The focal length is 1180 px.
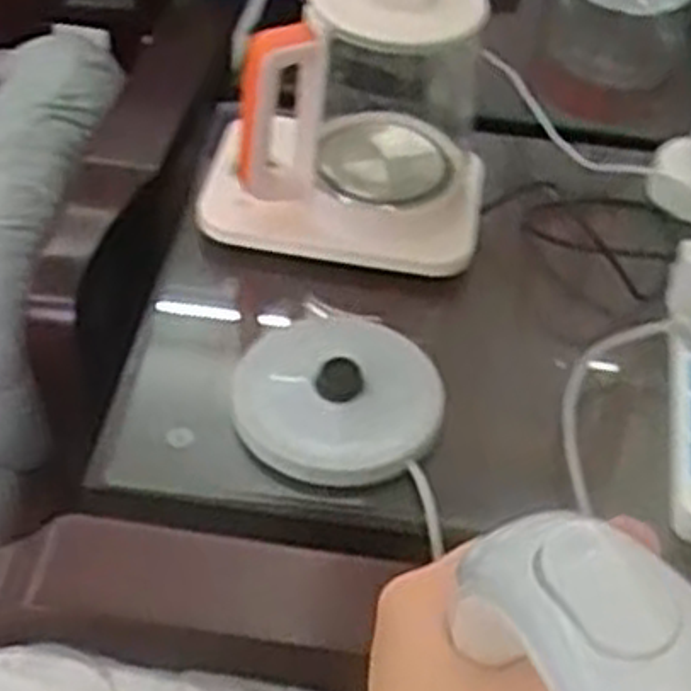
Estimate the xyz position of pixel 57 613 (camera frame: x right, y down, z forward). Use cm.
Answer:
(-18.2, 16.9, 75.8)

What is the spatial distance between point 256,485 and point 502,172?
0.448m

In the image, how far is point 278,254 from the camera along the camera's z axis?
3.193 ft

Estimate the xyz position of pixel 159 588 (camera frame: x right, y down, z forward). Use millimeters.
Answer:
(-118, 153, 758)

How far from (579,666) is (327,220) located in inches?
30.68

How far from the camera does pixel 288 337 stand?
89.5 cm

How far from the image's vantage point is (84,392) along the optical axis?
1013mm

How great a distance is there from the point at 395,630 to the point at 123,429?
56.2 cm

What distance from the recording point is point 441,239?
96.6cm

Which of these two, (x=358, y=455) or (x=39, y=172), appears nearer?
(x=358, y=455)

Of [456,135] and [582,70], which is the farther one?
[582,70]

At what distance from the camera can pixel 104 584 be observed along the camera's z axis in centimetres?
75.6

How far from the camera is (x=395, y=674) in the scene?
0.319 m

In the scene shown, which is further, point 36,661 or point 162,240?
point 162,240

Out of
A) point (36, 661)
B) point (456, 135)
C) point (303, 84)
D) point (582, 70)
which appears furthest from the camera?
point (582, 70)

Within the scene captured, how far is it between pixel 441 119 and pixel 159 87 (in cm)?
30.9

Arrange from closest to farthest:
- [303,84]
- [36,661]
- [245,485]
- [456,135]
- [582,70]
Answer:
[36,661]
[245,485]
[303,84]
[456,135]
[582,70]

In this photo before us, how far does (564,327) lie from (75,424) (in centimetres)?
43.1

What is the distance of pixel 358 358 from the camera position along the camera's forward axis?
2.851ft

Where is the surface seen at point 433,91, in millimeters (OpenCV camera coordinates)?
(79, -230, 1052)

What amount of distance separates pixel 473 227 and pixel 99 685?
0.477m

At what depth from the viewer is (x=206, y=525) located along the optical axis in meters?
0.807

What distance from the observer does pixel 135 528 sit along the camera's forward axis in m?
0.791
